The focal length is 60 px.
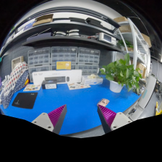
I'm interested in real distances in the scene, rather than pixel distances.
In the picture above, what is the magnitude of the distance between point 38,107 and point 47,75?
34.8 centimetres

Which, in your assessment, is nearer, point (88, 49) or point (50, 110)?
point (50, 110)

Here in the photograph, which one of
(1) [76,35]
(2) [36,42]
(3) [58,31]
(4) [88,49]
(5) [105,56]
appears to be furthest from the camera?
(5) [105,56]

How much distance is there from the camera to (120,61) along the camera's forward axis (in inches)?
17.80

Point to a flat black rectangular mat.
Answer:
[25,100]

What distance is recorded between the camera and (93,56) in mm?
718

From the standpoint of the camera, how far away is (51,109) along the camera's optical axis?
316mm

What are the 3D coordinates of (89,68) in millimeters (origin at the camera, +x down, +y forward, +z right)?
(-143, 762, 100)

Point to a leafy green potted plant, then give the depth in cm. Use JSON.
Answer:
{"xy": [121, 74], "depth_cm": 41.9}

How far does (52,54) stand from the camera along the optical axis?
562 millimetres

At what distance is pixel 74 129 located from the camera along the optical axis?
221 millimetres

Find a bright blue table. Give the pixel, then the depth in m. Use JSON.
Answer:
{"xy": [72, 105], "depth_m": 0.374}

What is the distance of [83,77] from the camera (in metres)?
0.667

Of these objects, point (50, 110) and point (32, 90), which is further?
point (32, 90)

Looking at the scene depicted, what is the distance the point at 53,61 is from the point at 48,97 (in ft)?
1.227

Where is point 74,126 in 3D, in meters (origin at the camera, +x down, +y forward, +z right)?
(0.212, 0.237, -0.033)

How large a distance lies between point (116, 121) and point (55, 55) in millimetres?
682

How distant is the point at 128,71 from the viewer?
35.9cm

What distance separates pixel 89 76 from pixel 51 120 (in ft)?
2.034

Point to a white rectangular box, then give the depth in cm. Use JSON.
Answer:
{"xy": [58, 74], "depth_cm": 60.3}

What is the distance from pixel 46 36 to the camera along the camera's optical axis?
400mm
